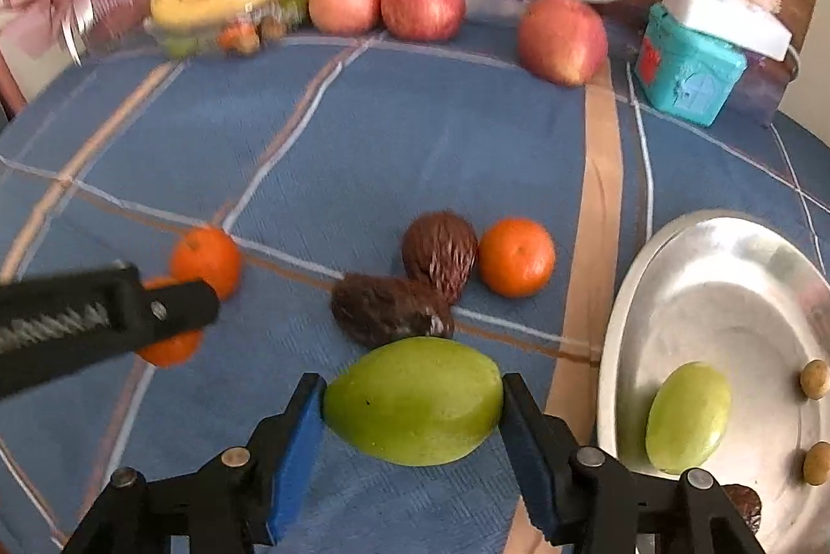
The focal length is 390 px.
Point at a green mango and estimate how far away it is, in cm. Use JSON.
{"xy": [418, 400], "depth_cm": 9.8}
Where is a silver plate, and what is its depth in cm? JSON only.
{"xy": [720, 290], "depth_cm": 17.6}
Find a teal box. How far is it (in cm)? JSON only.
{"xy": [688, 71], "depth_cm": 21.4}
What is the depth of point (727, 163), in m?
0.227
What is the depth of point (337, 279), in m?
0.190
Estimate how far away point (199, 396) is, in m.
0.163
